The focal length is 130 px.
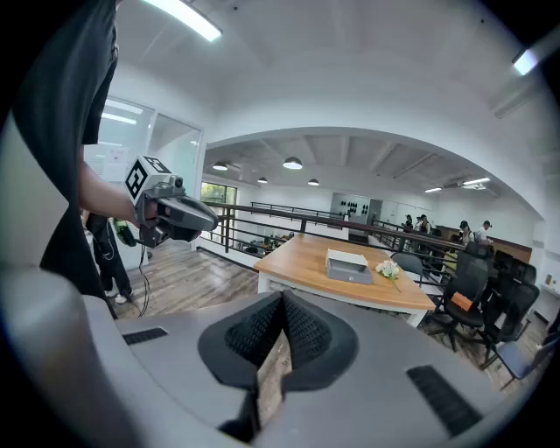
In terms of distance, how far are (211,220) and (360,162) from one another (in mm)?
7718

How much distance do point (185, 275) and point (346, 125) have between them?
3.114 metres

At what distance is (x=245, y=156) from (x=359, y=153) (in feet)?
18.053

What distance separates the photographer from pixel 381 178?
613.7 centimetres

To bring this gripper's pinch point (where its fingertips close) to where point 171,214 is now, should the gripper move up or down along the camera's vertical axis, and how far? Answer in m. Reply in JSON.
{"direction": "up", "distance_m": 0.069}

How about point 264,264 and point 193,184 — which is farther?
point 193,184

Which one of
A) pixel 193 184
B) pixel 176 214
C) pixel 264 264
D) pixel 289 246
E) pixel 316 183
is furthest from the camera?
pixel 316 183

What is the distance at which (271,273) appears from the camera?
0.696 metres

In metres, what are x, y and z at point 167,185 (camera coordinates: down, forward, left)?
(-0.080, 0.213, 0.232)

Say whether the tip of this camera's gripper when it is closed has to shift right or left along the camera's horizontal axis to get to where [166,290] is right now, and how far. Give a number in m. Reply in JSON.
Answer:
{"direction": "left", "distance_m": 1.449}

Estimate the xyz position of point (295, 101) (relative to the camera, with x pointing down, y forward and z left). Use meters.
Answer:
(-1.907, 1.625, -0.201)

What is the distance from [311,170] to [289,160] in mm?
4435

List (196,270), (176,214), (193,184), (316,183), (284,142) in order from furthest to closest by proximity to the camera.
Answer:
(316,183) → (284,142) → (193,184) → (196,270) → (176,214)

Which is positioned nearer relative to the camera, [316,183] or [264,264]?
[264,264]

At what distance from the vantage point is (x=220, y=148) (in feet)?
16.900

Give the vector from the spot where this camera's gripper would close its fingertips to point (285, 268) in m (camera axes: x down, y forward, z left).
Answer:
(0.201, 0.637, -0.026)

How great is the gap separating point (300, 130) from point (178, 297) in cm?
275.7

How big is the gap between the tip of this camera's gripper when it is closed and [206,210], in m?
0.201

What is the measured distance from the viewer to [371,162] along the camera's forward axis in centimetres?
546.3

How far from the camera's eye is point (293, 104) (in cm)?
164.1

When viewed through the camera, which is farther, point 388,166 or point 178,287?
point 388,166

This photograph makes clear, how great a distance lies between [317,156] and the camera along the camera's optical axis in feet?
20.433

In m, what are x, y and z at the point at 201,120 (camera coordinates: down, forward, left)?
(-2.098, 2.018, 1.624)

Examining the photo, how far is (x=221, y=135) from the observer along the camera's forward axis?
86.38 inches

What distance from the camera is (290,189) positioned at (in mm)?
8111

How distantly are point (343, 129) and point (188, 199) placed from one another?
2014 millimetres

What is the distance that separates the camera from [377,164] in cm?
509.8
